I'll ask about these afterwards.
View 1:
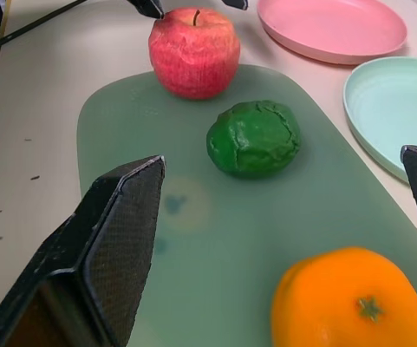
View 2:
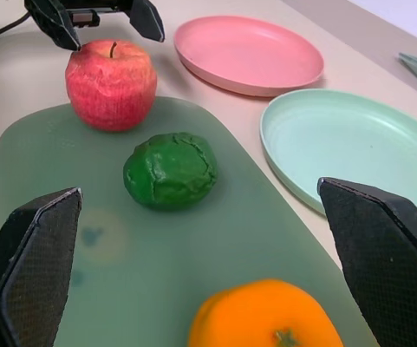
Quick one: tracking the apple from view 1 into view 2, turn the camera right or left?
left
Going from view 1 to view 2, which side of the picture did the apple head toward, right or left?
left
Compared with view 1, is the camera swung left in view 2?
no
